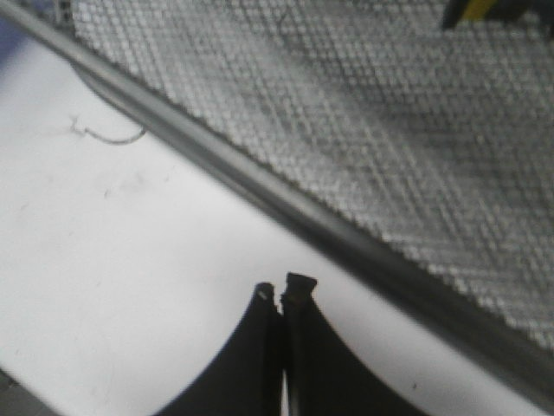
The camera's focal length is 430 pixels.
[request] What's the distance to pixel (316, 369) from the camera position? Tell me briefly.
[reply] Roughly 73 mm from the viewpoint.
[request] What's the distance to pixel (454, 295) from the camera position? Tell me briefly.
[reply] Roughly 156 mm from the viewpoint.
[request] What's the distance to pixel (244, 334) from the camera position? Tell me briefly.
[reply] Roughly 86 mm from the viewpoint.
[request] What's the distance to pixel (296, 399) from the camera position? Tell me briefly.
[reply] Roughly 68 mm from the viewpoint.
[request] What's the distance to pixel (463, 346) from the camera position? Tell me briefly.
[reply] Roughly 180 mm from the viewpoint.
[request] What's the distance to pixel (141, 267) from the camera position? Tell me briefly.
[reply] Roughly 192 mm from the viewpoint.
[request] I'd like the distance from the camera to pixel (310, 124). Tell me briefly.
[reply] Its depth is about 188 mm.
